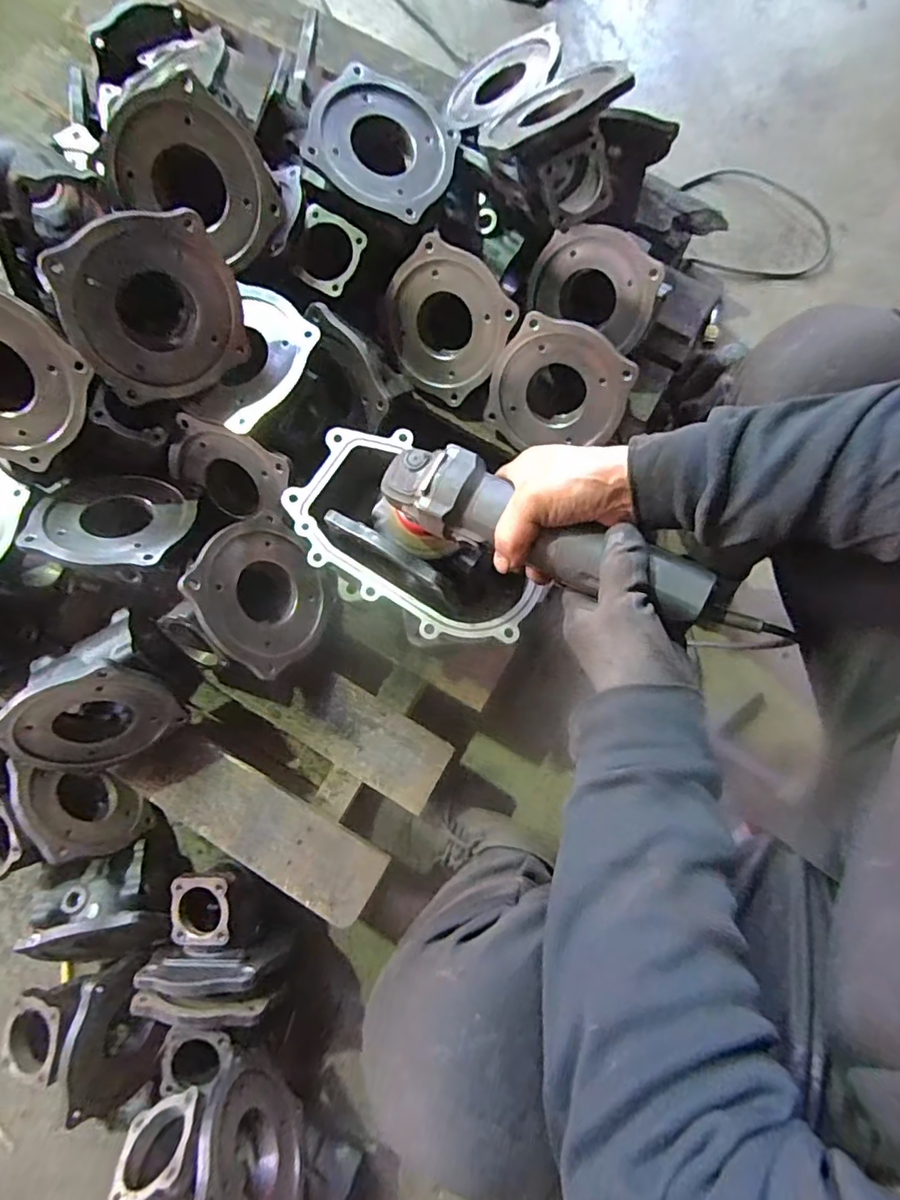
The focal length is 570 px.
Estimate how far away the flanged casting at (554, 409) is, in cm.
69.7
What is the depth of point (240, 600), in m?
0.612
